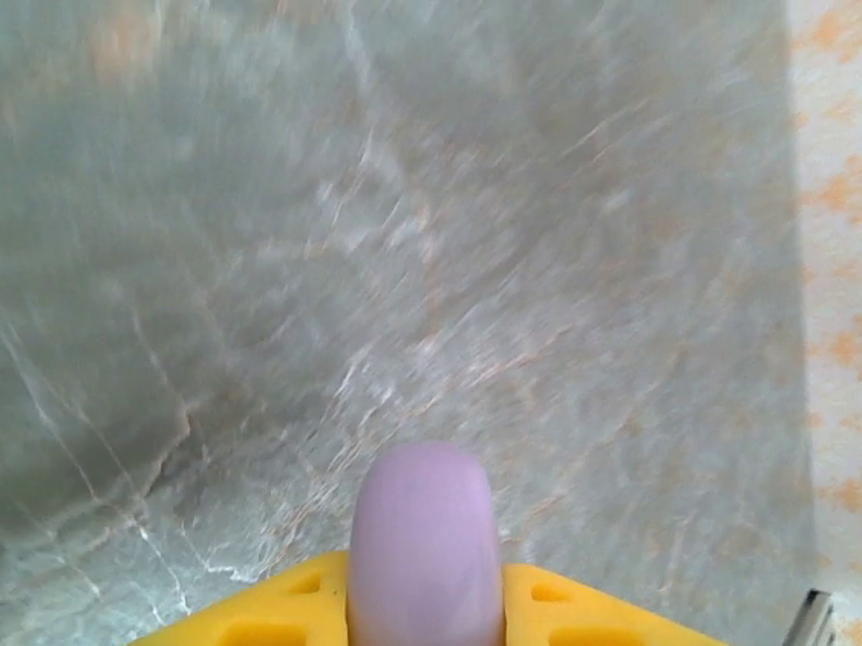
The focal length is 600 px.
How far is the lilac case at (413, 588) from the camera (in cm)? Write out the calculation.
Actual size ~ 1.9 cm
Edges: (349, 591), (501, 586)
Size in pixels = sqrt((501 - 349)**2 + (591 - 586)**2) = 152 px
Distance = focal length * actual size / size in pixels = 600 * 1.9 / 152 = 7.5 cm
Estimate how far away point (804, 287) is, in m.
0.571
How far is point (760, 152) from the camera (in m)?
0.432
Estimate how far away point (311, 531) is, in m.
0.146
